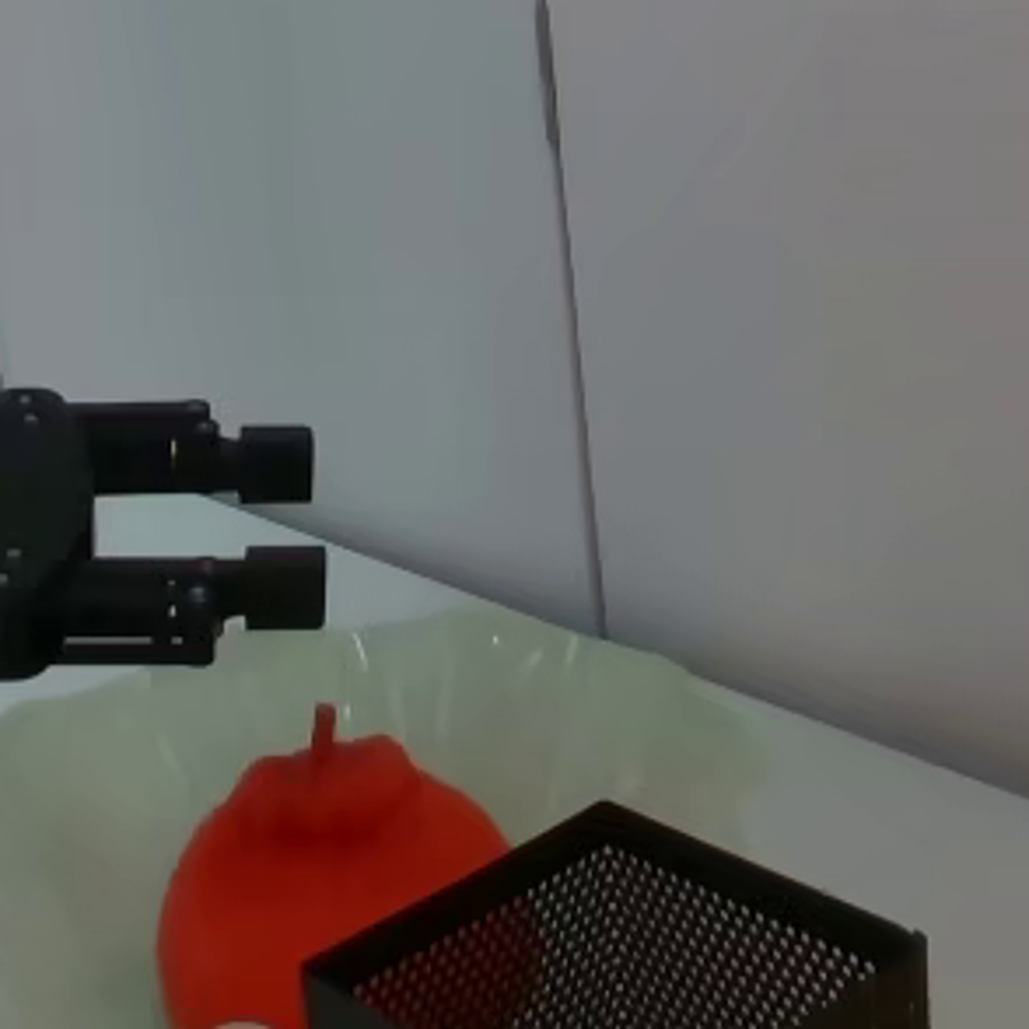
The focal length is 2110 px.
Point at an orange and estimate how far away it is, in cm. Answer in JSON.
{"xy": [306, 880], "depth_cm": 47.9}
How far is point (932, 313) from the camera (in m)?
0.59
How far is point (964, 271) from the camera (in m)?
0.58
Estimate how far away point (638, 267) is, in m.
0.68
